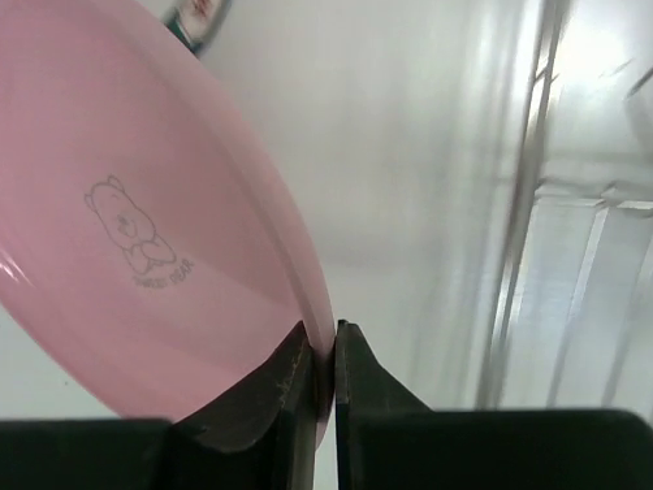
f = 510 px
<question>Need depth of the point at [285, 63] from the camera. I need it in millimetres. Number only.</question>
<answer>247</answer>
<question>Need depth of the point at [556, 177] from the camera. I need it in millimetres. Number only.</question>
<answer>249</answer>
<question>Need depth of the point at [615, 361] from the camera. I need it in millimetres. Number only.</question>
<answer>284</answer>
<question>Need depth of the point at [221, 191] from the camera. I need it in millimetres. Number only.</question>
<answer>126</answer>
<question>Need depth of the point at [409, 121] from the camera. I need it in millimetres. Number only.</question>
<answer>250</answer>
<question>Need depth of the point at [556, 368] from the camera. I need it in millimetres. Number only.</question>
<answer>291</answer>
